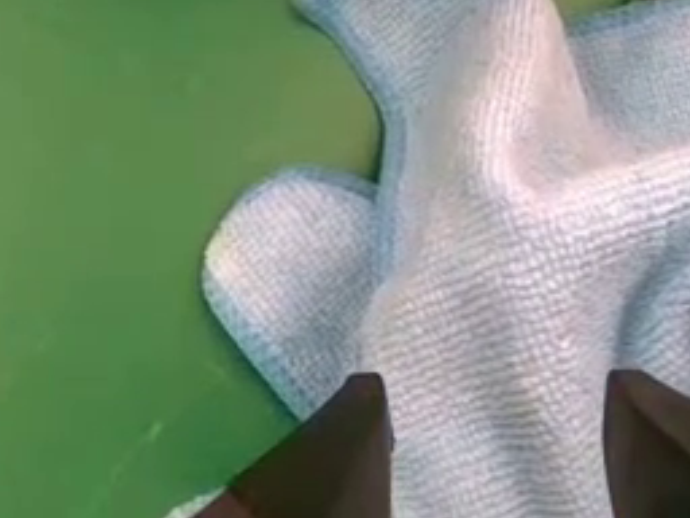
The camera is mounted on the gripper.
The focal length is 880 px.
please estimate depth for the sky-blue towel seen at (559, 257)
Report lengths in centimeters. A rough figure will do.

15

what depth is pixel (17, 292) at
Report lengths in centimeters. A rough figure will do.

19

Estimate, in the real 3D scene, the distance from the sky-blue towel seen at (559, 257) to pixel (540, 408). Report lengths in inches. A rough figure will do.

1

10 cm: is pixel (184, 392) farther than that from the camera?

yes

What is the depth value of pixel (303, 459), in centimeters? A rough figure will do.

8

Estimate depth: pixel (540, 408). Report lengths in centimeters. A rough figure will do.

15

